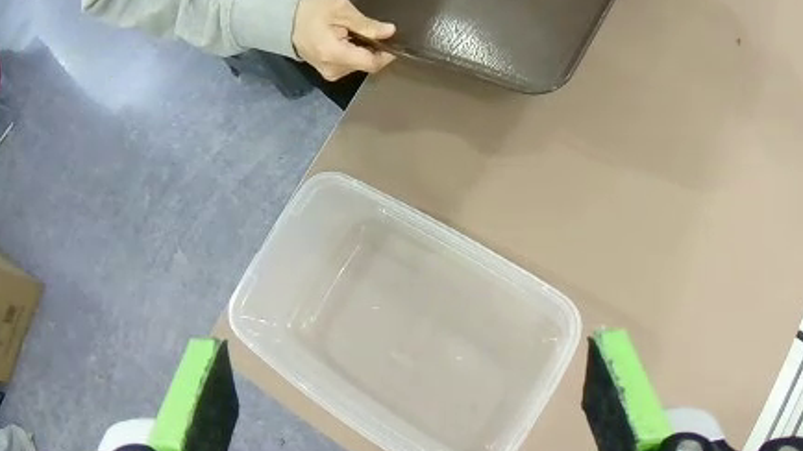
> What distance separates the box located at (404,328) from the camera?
Around 0.725 m.
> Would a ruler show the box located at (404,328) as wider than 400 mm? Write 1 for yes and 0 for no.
0
